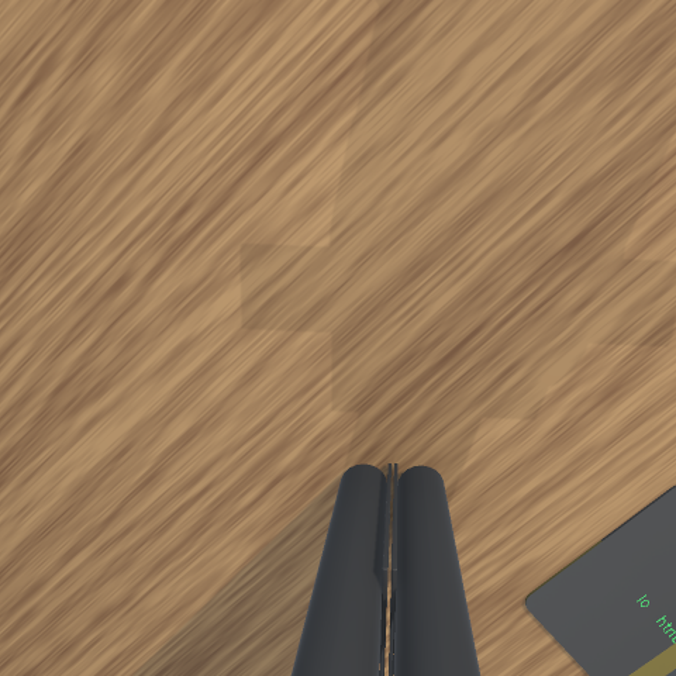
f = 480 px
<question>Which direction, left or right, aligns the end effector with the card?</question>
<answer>right</answer>
